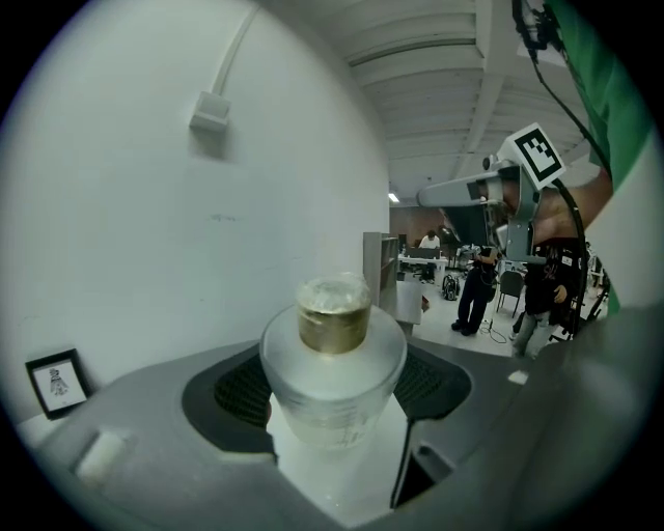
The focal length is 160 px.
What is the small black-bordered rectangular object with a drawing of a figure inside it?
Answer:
a framed picture
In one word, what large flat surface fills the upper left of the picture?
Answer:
Wall
Can you tell me which is farther away, the spot seen at <332, 358> or the spot at <351, 215>?
Answer:
The spot at <351, 215>.
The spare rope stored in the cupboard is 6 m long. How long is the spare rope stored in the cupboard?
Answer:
The spare rope is 6 m long.
depth of the spot at <268, 285>
Answer:
0.47 m.
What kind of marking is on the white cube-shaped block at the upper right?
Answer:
a black and white square marker pattern
